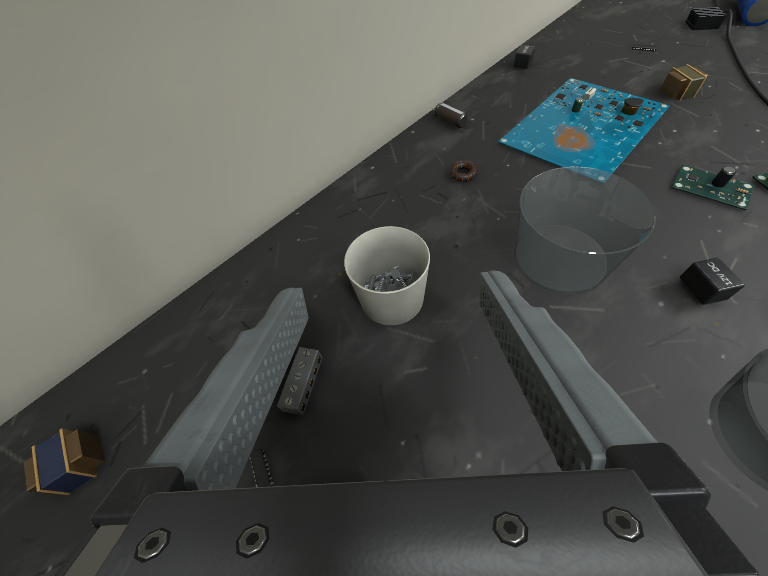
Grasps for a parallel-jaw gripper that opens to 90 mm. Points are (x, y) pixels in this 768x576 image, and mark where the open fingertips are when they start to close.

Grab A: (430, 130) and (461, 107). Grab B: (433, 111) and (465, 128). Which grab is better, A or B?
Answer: A

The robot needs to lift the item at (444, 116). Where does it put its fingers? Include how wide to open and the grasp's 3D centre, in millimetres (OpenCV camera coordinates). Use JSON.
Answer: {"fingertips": [[434, 130], [462, 109]], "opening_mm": 46, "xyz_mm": [66, -171, 366]}

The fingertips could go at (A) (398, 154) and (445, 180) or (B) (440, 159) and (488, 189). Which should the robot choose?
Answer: B

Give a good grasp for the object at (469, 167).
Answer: [[437, 172], [489, 175]]

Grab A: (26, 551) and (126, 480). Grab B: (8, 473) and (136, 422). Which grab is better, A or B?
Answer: B

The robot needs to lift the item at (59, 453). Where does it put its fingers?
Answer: [[24, 493], [117, 434]]

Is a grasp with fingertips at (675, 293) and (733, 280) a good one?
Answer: Yes

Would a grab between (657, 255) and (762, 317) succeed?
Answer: Yes

